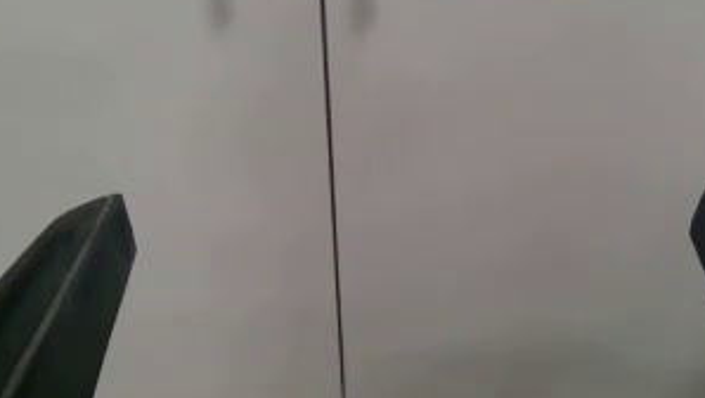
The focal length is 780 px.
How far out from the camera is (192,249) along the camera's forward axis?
22.73 inches

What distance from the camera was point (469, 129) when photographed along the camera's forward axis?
19.76 inches

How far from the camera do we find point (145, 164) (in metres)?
0.52

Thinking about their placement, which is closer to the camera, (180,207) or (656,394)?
(180,207)

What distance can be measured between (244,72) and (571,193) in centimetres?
23.9

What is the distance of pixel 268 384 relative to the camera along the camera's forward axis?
2.294 ft

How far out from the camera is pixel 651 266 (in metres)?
0.59

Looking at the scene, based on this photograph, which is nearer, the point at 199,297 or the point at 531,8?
the point at 531,8

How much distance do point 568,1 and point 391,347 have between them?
1.102ft

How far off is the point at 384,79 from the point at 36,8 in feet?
0.67

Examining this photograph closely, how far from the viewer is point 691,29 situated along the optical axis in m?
0.45

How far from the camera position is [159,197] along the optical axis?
543 mm

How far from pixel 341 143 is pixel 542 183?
0.14 metres

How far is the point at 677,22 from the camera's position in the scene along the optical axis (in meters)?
0.45

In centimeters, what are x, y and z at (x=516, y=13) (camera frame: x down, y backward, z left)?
(-10.6, -44.6, -9.3)

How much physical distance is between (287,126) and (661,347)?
0.39 m

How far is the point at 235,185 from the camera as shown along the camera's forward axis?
0.54 meters

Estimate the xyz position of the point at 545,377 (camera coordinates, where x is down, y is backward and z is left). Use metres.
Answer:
(0.162, -0.690, -0.175)

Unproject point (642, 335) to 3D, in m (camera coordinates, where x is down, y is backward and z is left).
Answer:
(0.116, -0.648, -0.247)
